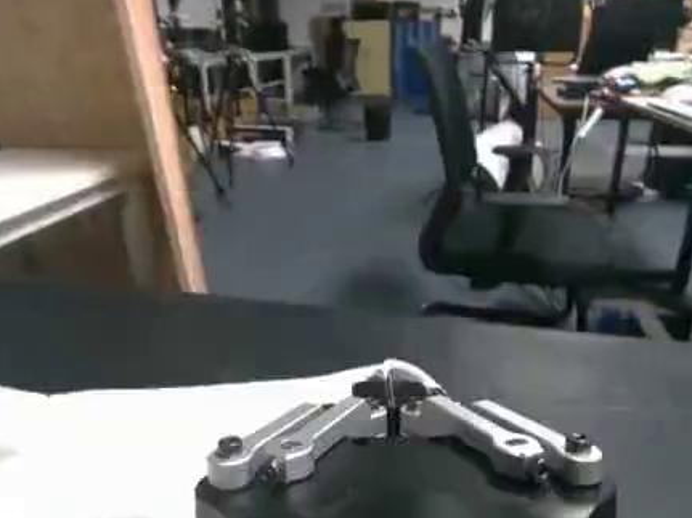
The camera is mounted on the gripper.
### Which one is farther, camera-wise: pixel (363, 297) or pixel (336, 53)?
Pixel (336, 53)

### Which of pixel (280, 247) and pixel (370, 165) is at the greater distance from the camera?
Pixel (370, 165)

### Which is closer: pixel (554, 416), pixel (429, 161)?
Pixel (554, 416)

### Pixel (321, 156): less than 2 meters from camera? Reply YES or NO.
NO

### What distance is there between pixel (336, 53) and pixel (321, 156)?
About 2.52 meters

